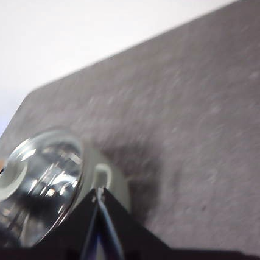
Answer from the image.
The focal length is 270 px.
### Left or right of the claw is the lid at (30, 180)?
left

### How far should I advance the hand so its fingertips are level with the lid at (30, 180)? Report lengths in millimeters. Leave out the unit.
320

